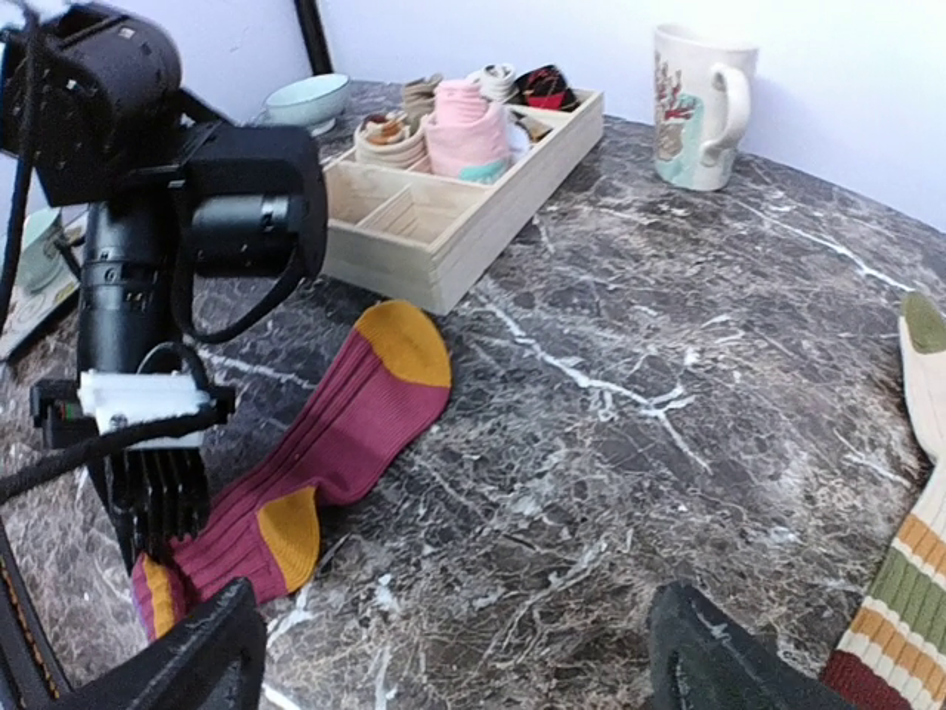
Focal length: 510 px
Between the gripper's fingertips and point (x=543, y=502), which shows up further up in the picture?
point (x=543, y=502)
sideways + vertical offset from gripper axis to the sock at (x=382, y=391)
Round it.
2 in to the left, 2 in down
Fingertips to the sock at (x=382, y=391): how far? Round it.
~8 in
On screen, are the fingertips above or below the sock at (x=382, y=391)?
below
